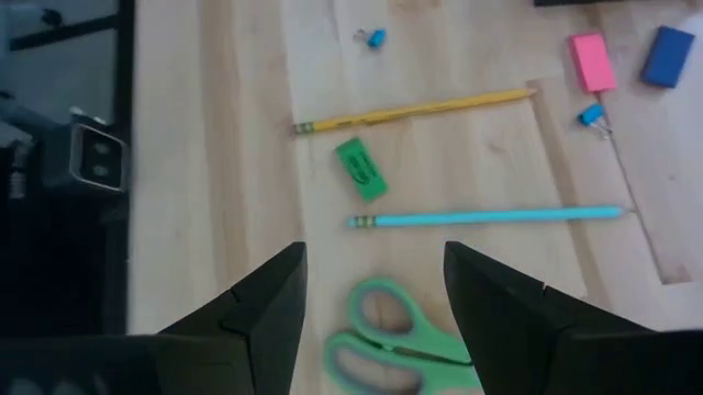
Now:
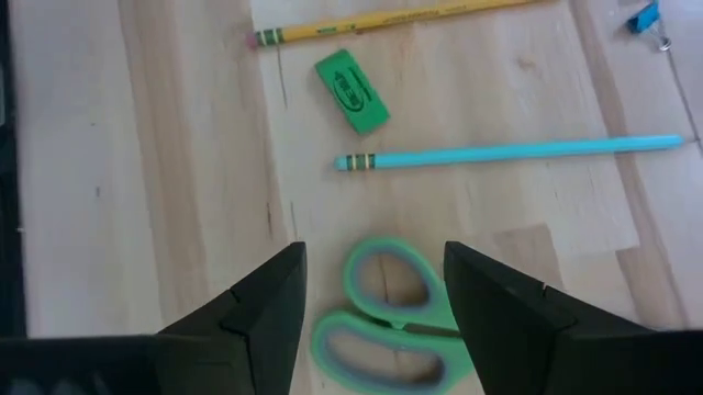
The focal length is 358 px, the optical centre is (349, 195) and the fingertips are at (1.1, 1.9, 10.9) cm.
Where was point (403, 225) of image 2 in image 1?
[397, 271]
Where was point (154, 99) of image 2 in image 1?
[222, 170]
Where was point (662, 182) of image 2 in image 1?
[607, 244]
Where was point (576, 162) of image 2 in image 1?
[535, 227]
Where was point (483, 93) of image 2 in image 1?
[462, 171]
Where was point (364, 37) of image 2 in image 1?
[372, 129]
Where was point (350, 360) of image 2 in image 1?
[351, 372]
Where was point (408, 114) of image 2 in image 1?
[402, 187]
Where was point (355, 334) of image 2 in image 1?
[356, 352]
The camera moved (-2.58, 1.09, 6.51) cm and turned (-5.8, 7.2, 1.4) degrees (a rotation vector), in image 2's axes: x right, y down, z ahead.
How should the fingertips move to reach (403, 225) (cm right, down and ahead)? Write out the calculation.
In image 1: (397, 271)
Lens distortion: small
Corrected for the turn = (397, 271) rotated by (5.8, -7.2, -1.4) degrees = (353, 233)
Shift in x = 353 - 403 = -50 px
Pixels from centre = 353 - 349 = 4 px
Depth = (focal length * move right - pixels from centre * move ahead) / shift = (358 * (-2.58) - 4 * 6.51) / (-50) = (-923.64 - 26.04) / (-50) = -949.68 / (-50) = 19.0 cm
Right of the camera = (x - centre x) * depth / focal length = (403 - 349) * 19.0 / 358 = 2.9 cm
Down from the camera = (y - centre y) * depth / focal length = (225 - 195) * 19.0 / 358 = 1.6 cm
Offset = (right, down, depth) - fingertips = (2.9, 1.6, 19.0) - (1.1, 1.9, 10.9) = (1.8, -0.3, 8.1) cm
Between the fingers? no
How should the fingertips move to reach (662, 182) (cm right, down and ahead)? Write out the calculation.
In image 1: (607, 244)
Lens distortion: small
Corrected for the turn = (607, 244) rotated by (5.8, -7.2, -1.4) degrees = (543, 200)
Shift in x = 543 - 662 = -119 px
Pixels from centre = 543 - 349 = 194 px
Depth = (focal length * move right - pixels from centre * move ahead) / shift = (358 * (-2.58) - 194 * 6.51) / (-119) = (-923.64 - 1262.94) / (-119) = -2186.58 / (-119) = 18.4 cm
Right of the camera: about 16.4 cm
Down from the camera: about -0.7 cm
Offset = (right, down, depth) - fingertips = (16.4, -0.7, 18.4) - (1.1, 1.9, 10.9) = (15.3, -2.6, 7.5) cm
Between the fingers? no
